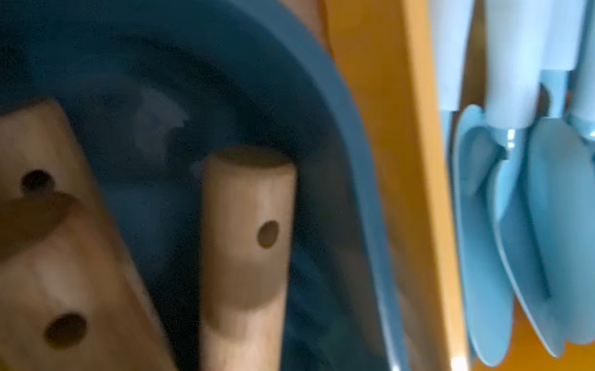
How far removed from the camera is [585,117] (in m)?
0.15

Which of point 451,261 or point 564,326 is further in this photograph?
point 564,326

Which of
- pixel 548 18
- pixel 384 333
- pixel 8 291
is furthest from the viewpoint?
pixel 548 18

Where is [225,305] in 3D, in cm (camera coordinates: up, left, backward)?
(-2.6, 1.6, -10.7)

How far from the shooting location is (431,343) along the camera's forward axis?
0.12 meters

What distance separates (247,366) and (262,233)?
3.2 centimetres

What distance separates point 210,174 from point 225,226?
1.2 cm

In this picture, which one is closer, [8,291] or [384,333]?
[8,291]

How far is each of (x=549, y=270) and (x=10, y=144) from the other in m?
0.16

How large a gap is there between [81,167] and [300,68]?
0.194 feet

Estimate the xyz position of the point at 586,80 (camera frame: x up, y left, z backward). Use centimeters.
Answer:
(3.5, -10.3, -14.7)

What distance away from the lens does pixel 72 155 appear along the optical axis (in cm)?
10.5

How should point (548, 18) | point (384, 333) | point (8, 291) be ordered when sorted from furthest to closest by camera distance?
1. point (548, 18)
2. point (384, 333)
3. point (8, 291)

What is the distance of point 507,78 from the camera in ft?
0.46

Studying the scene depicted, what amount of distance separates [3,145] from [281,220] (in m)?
0.06

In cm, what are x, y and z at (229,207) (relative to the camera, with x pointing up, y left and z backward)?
(-0.4, 1.5, -10.1)

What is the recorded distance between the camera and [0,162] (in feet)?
0.32

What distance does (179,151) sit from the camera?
133 millimetres

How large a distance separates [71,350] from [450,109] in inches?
4.84

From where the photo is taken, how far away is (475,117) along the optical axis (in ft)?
0.49

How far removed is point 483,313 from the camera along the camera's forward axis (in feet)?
0.48

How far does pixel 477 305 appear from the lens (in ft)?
0.47

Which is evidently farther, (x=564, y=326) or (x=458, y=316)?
(x=564, y=326)
